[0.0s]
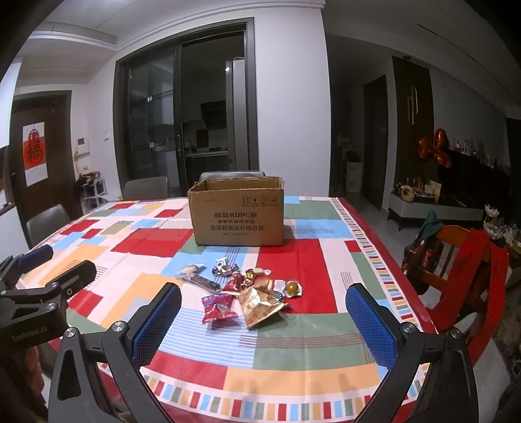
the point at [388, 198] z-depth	238.7 centimetres.
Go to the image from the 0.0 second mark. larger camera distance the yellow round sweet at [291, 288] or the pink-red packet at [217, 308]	The yellow round sweet.
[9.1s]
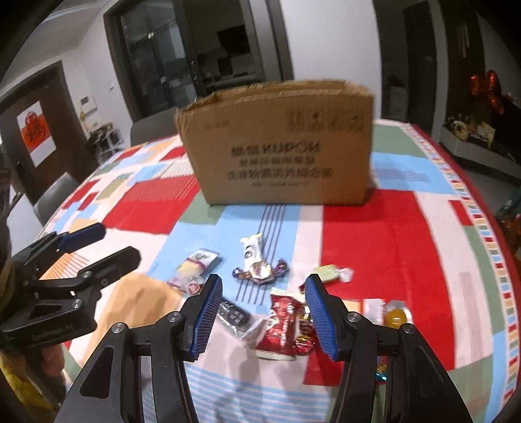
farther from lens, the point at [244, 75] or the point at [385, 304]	The point at [244, 75].
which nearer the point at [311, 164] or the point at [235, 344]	The point at [235, 344].
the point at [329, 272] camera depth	18.3 centimetres.
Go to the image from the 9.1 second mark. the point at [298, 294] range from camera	18.4 centimetres.
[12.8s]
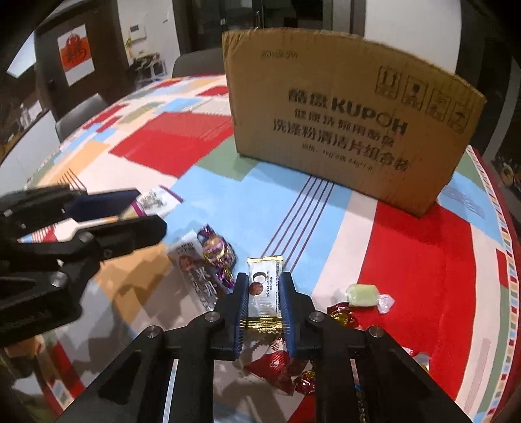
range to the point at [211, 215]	18.4 centimetres.
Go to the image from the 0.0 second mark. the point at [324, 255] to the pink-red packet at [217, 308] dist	27.9 centimetres.
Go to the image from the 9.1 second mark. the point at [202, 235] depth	26.4 centimetres.
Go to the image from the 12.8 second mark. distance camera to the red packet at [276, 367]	9.5 centimetres.
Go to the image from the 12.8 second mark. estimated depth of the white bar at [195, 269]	13.6 centimetres.
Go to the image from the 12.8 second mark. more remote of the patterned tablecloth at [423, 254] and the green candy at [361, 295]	The patterned tablecloth.
